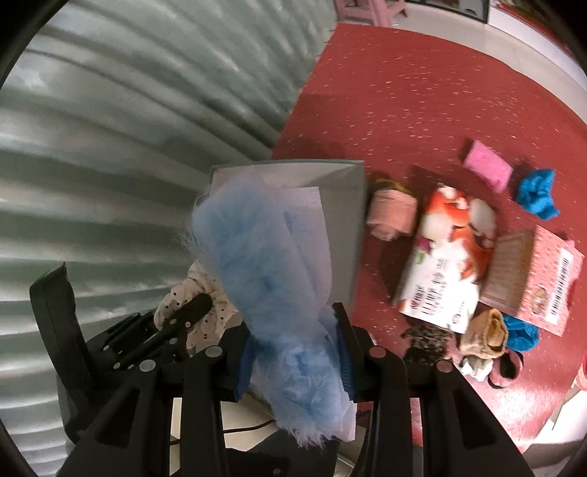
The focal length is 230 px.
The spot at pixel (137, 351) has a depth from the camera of 119 mm.
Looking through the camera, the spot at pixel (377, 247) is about 293 mm away.
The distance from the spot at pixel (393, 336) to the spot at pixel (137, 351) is 295 mm.
